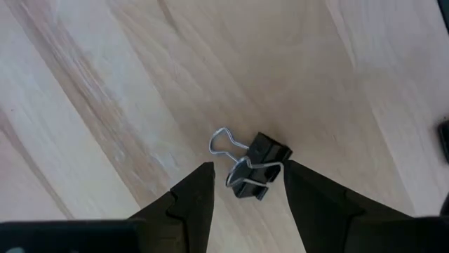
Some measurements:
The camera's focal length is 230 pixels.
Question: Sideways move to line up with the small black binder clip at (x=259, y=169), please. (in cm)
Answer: 0.7 centimetres to the right

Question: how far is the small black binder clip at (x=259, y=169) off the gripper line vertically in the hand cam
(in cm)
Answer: 0.4 centimetres down

